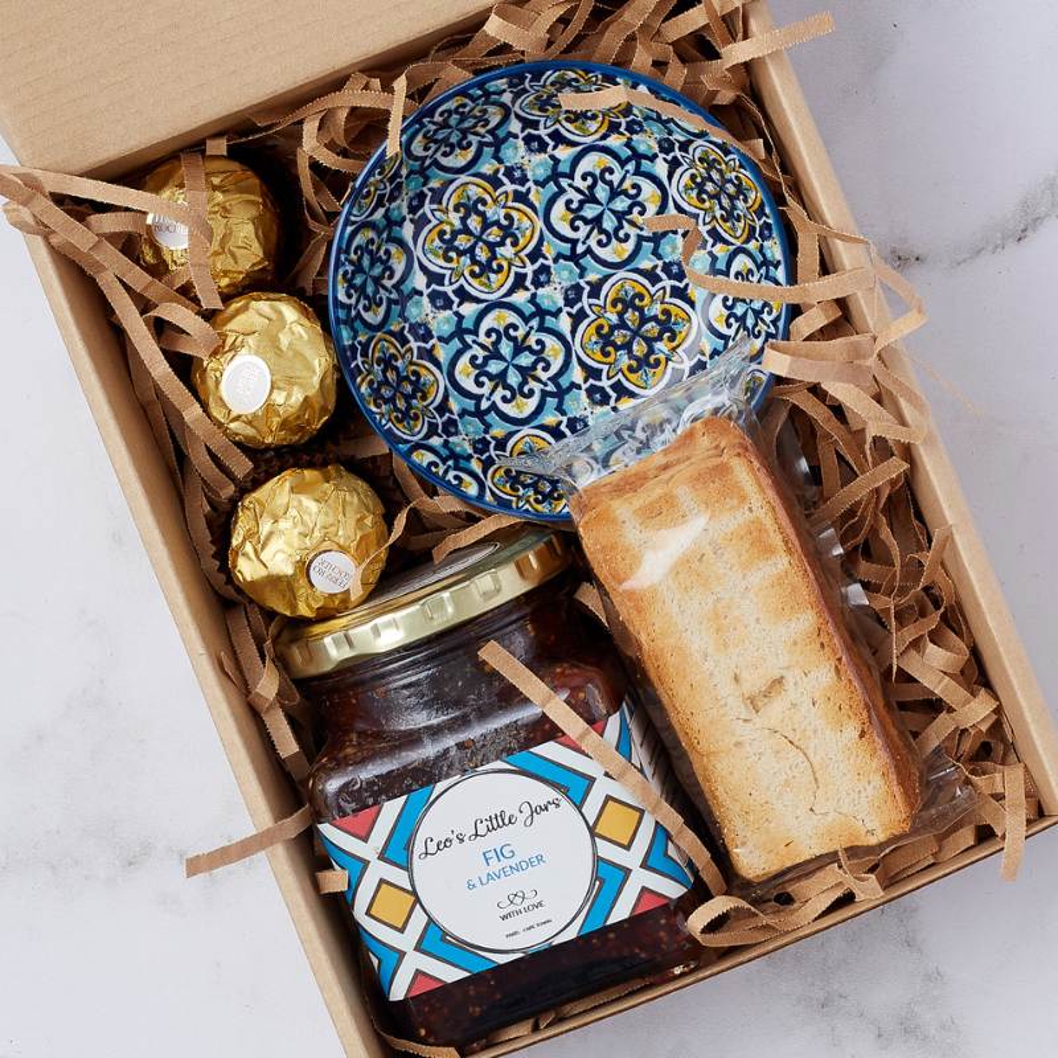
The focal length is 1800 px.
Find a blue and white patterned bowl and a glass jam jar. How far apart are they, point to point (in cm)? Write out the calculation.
Blue and white patterned bowl: pixel (540, 273), depth ~ 38.7 cm
Glass jam jar: pixel (486, 798), depth ~ 35.6 cm
Difference in the image plane ~ 10.9 cm
Depth difference = 38.7 - 35.6 = 3.1 cm
Total distance = sqrt(difference in the image plane**2 + depth difference**2) = sqrt(10.9**2 + 3.1**2) = 11.3 cm
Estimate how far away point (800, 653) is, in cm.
34.9
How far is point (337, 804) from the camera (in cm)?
35.9
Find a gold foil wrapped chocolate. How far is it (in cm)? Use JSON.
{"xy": [308, 542], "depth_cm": 36.2}
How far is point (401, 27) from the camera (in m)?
0.35
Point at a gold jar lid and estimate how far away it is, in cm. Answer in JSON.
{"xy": [426, 601], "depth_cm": 35.3}
